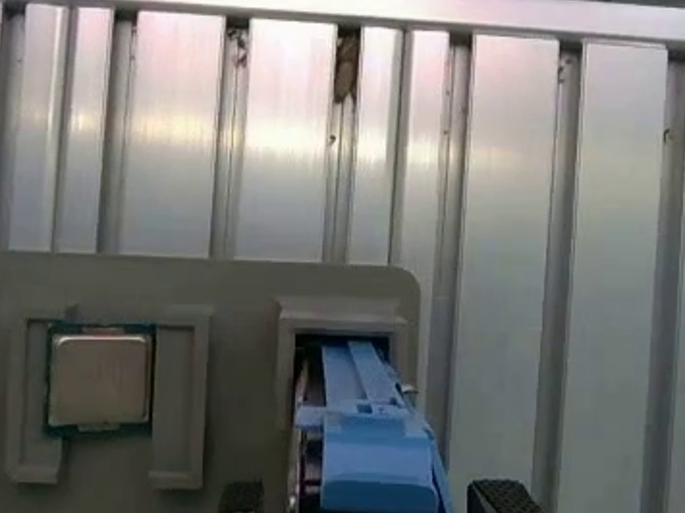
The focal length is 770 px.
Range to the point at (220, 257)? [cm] Depth: 27.3 cm.
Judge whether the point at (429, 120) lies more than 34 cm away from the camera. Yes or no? no
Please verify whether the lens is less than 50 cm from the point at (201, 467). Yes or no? yes
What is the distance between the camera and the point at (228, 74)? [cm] 27.5 cm.
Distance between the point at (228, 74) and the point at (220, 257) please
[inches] Roughly 2.6 in in a straight line.
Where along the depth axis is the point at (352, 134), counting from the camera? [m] About 0.277 m from the camera.
